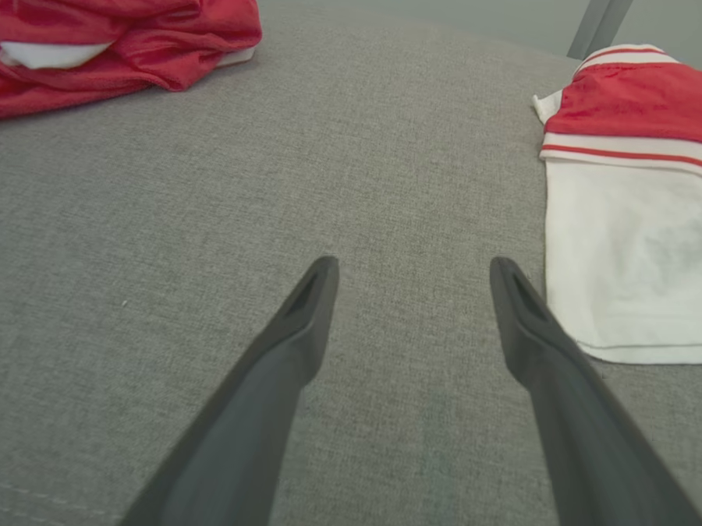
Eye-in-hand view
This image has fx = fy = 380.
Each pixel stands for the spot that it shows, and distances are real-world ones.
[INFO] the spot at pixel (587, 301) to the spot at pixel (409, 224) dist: 0.088 metres.
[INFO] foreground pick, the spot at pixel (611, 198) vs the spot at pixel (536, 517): The spot at pixel (536, 517).
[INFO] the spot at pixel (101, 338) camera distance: 0.151 metres.
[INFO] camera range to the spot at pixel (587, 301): 0.157 metres.
